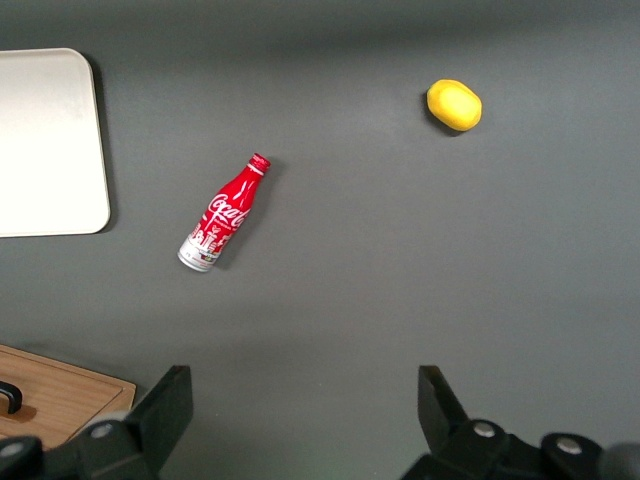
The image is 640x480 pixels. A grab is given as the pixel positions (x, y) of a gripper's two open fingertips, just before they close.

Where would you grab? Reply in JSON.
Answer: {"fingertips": [[436, 128], [467, 83]]}

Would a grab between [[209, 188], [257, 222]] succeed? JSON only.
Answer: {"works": true}

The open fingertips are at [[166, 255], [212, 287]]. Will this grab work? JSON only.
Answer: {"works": false, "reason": "misses"}

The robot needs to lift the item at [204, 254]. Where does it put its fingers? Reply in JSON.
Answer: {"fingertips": [[207, 198], [248, 228]]}

